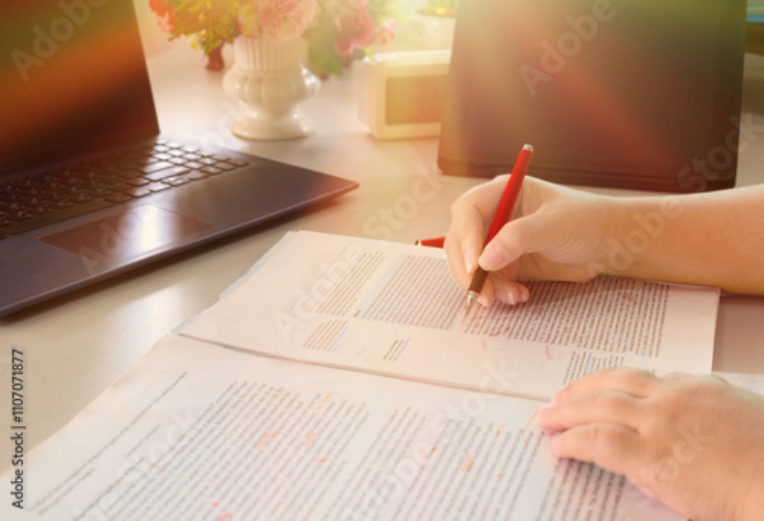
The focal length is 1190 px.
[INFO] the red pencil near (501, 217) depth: 72.0 cm
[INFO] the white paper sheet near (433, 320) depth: 68.2 cm
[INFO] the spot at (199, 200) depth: 81.7 cm
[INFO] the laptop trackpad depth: 76.3 cm
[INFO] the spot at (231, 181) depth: 85.4 cm
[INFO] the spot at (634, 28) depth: 86.1 cm
